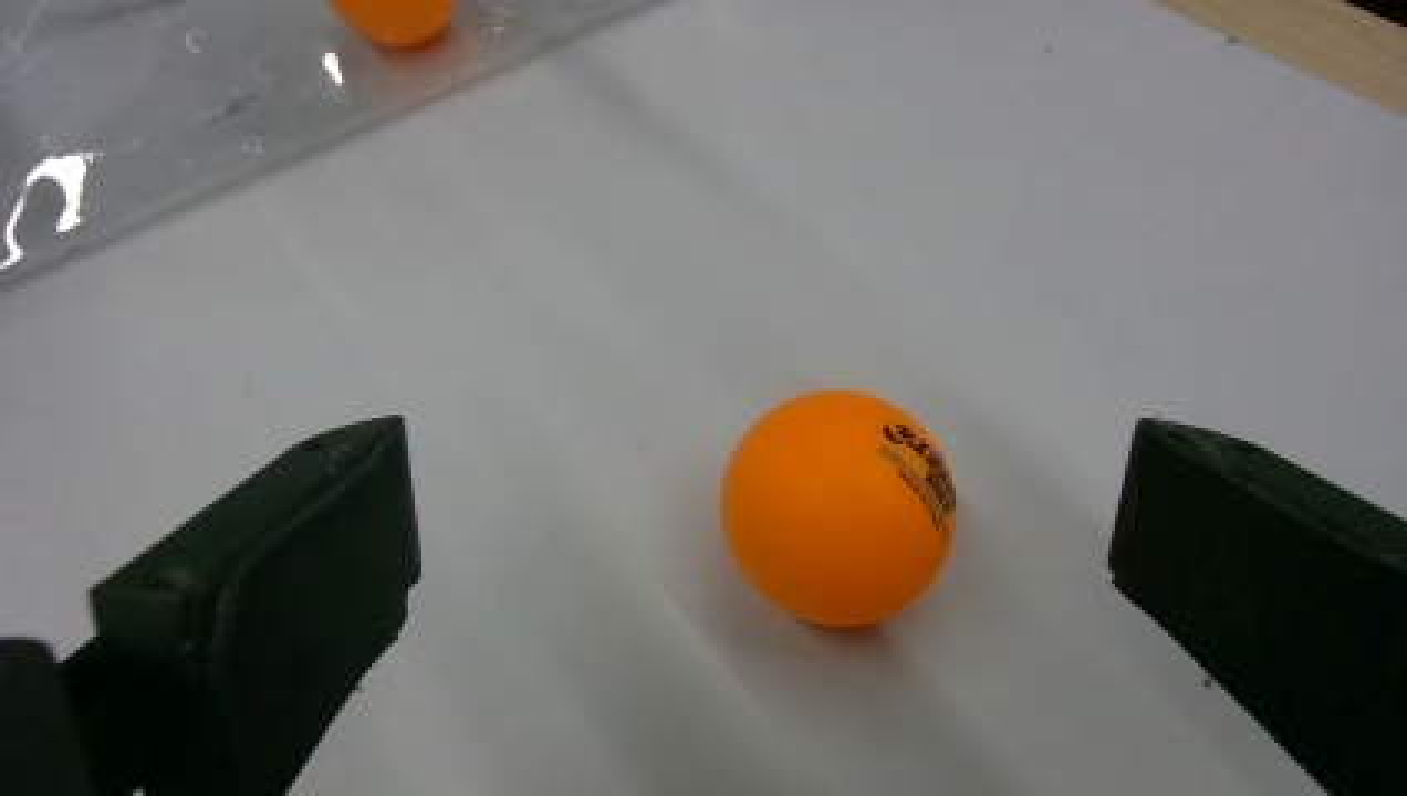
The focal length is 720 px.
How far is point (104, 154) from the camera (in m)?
0.206
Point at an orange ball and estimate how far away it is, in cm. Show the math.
Location: (837, 482)
Edges: (721, 509), (954, 509)
Size in the image = 954 - 721 = 233 px
Actual size ~ 3.7 cm
Distance = focal length * actual size / size in the image = 720 * 3.7 / 233 = 11.4 cm
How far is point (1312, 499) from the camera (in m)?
0.068
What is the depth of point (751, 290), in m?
0.177
